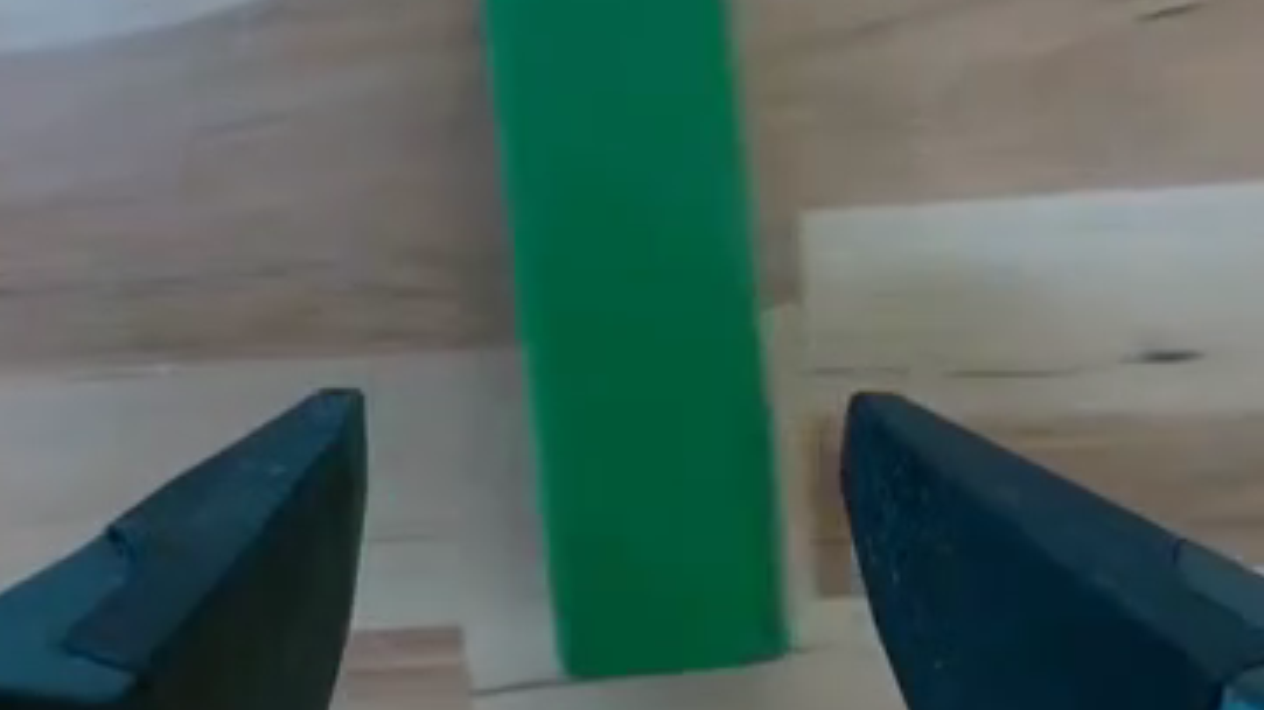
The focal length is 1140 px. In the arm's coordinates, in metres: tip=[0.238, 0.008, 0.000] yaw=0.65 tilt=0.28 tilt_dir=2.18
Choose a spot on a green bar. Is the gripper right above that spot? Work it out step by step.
Green bar: at (617, 295)
Where the gripper would land: (626, 449)
Error right in the picture ≈ -0.001 m
Error up in the picture ≈ 0.016 m
Picture right, in the arm's axes = (cos(yaw), sin(yaw)) = (cos(0.65), sin(0.65)) = (0.796, 0.605)
Picture up, in the arm's axes = (-sin(yaw), cos(yaw)) = (-0.605, 0.796)
Move = error right × picture right + error up × picture up = -0.001 × (0.796, 0.605) + 0.016 × (-0.605, 0.796) = (-0.010, 0.012) m
New position = tip + move = (0.238, 0.008) + (-0.010, 0.012) = (0.228, 0.020) m
Distance to move = √((-0.010)² + 0.012²) = 0.016 m
Lined up (within 0.02 m)? 0.016 < 0.02, so yes
